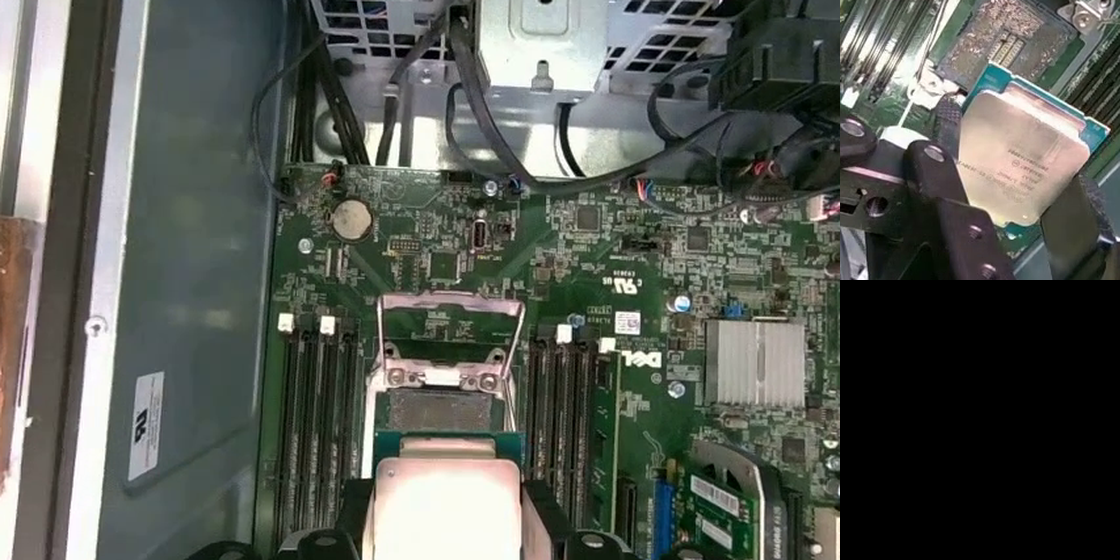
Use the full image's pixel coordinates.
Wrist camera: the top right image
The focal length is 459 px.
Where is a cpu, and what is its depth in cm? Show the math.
Position in the image: (1023, 156)
Endpoints: (961, 122), (1067, 184)
Size in the image = √((1067 - 961)² + (184 - 122)²) = 123 px
Actual size ≈ 4.1 cm
Depth = focal length × actual size / size in the image = 459 × 4.1 / 123 = 15.3 cm
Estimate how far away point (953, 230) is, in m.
0.08
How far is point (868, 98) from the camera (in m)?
0.24
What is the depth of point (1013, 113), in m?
0.14
